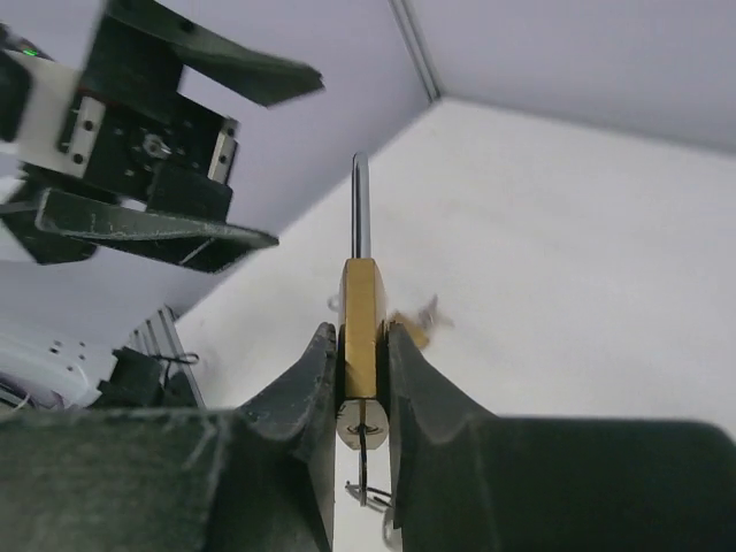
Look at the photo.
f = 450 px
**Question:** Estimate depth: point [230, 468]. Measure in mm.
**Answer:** 35

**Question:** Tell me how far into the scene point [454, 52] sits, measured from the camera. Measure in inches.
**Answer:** 33

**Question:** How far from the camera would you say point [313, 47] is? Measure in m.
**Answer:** 0.82

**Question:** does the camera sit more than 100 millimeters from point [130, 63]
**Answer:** Yes

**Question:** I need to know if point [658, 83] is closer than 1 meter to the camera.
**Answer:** Yes

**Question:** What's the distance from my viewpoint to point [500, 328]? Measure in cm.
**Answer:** 52

